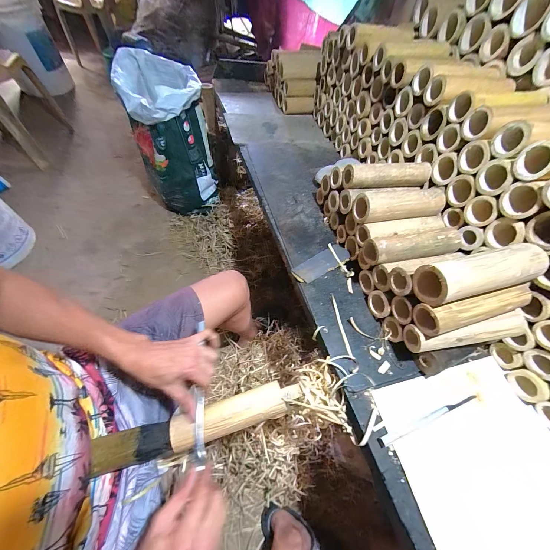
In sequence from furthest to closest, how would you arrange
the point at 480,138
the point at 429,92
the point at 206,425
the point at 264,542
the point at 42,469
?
the point at 264,542 → the point at 429,92 → the point at 480,138 → the point at 206,425 → the point at 42,469

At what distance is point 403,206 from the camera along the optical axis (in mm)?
455

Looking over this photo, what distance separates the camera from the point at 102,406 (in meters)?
0.395

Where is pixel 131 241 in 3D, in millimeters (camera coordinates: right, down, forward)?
(-746, -177, 1217)

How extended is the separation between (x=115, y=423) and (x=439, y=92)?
84.7 centimetres

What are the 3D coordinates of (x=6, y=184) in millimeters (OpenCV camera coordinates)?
(-1484, -500, 1293)

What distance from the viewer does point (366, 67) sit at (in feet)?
2.000

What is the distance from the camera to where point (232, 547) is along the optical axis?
67.6 centimetres

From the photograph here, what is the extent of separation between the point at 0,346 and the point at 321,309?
17.02 inches

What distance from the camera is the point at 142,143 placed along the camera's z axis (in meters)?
1.029

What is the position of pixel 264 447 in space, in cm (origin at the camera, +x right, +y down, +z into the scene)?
(-2.7, 43.8, 59.3)

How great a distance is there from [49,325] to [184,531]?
325 mm

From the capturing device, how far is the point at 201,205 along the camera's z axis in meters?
1.265

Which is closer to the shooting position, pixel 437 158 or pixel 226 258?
pixel 437 158

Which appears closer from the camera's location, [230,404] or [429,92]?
[230,404]

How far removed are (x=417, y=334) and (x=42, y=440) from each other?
48.3 cm

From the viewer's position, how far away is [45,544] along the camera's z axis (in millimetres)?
227

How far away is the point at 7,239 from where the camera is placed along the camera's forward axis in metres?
1.055

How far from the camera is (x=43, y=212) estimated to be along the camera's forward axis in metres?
1.289

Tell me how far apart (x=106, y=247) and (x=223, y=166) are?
748 mm

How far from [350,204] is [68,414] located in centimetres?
55.7

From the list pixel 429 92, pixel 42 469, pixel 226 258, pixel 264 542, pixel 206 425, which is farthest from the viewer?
pixel 226 258
